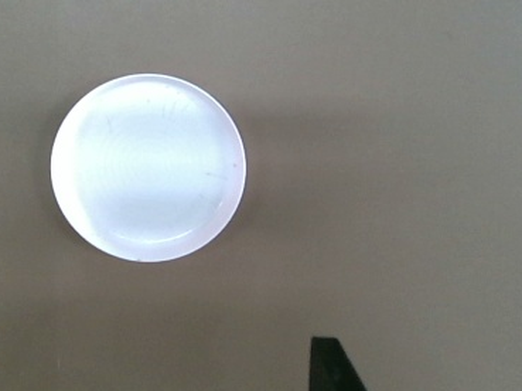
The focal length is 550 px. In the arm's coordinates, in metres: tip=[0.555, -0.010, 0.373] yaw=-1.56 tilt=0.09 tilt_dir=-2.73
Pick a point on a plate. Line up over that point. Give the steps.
Plate: pixel (147, 153)
Where the gripper would land: (161, 136)
Error right in the picture ≈ -0.014 m
Error up in the picture ≈ -0.016 m
Picture right, in the arm's axes = (cos(yaw), sin(yaw)) = (cos(-1.56), sin(-1.56)) = (0.011, -1.000)
Picture up, in the arm's axes = (-sin(yaw), cos(yaw)) = (1.000, 0.011)
Move = error right × picture right + error up × picture up = -0.014 × (0.011, -1.000) + (-0.016) × (1.000, 0.011) = (-0.016, 0.014) m
Target = tip + move = (0.555, -0.010) + (-0.016, 0.014) = (0.539, 0.004) m
Distance to move = √((-0.016)² + 0.014²) = 0.021 m
Lined up already (within 0.02 m)? 0.021 ≥ 0.02, so no
